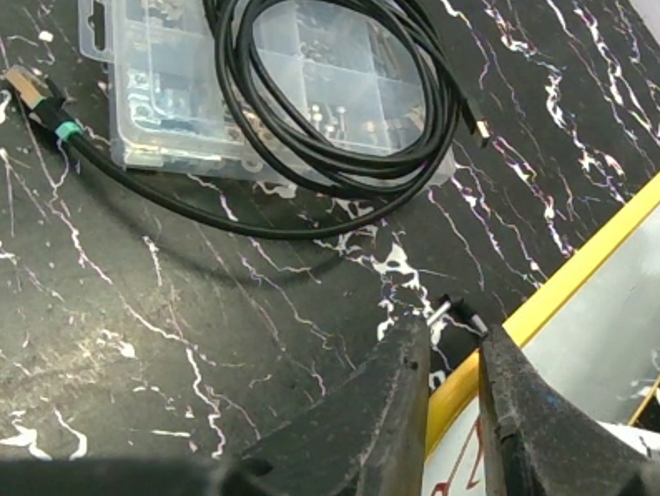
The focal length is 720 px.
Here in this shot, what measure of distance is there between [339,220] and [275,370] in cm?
10.3

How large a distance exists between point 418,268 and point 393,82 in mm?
121

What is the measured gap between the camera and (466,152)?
0.530 meters

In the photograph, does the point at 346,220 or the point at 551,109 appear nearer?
the point at 346,220

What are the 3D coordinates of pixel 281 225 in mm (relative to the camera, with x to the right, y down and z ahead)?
(-26, -13, 428)

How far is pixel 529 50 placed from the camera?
0.617 m

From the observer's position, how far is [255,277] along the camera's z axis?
41.0cm

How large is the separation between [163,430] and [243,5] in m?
0.225

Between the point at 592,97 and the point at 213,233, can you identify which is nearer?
the point at 213,233

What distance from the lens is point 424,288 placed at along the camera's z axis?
1.520 feet

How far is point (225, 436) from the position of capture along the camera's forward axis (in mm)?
370

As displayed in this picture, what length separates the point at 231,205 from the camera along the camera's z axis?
0.418m

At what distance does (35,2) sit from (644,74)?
56.9cm

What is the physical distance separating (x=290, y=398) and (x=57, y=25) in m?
0.234

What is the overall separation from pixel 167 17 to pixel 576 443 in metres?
0.363

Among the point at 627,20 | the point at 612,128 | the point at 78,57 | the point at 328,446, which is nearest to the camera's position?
the point at 328,446

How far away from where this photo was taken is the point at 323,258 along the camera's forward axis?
435 millimetres

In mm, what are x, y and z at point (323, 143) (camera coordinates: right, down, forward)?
(-2, -55, 386)

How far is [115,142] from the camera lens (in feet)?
1.242

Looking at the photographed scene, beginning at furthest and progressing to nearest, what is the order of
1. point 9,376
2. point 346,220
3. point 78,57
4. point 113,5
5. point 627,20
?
point 627,20
point 346,220
point 78,57
point 113,5
point 9,376

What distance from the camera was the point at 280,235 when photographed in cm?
40.4

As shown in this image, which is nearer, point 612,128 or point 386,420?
point 386,420

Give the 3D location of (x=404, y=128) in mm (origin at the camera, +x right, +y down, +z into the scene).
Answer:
(48, -75, 451)
